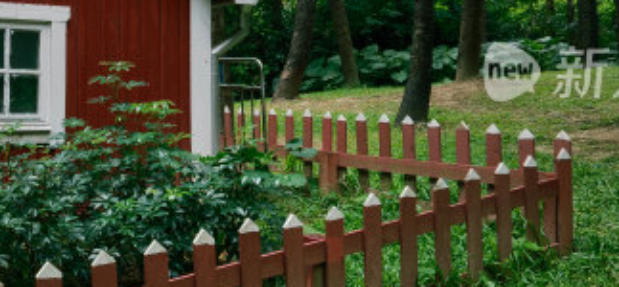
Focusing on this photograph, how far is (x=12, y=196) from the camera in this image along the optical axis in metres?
4.09

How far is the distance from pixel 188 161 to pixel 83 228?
995 mm

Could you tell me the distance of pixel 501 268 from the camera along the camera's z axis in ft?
17.7

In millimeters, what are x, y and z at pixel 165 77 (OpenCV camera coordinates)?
(-1451, -660, 7005)

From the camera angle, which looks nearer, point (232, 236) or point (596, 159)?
point (232, 236)

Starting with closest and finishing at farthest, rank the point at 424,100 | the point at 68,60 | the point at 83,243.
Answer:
the point at 83,243
the point at 68,60
the point at 424,100

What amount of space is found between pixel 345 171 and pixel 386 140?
0.84 metres

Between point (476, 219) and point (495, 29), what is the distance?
23608mm

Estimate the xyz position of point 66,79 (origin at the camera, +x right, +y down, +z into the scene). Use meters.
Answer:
(-2.25, -0.58, 6.25)

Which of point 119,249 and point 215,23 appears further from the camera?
point 215,23

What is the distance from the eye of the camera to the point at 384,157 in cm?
776

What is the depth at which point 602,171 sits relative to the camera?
30.1 feet

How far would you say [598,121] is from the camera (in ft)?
41.4

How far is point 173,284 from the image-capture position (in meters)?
3.52

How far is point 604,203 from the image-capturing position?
7.69 metres

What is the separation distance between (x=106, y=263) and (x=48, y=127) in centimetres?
335

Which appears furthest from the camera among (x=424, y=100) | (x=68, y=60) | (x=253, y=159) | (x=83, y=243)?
(x=424, y=100)

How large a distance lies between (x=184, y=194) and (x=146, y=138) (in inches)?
17.9

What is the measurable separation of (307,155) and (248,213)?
266 cm

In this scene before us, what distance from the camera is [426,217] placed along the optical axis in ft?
15.8

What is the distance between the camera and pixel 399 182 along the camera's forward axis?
26.4 ft

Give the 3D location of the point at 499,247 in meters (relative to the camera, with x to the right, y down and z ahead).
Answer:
(1.24, 0.69, 5.42)

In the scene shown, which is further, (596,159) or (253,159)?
(596,159)
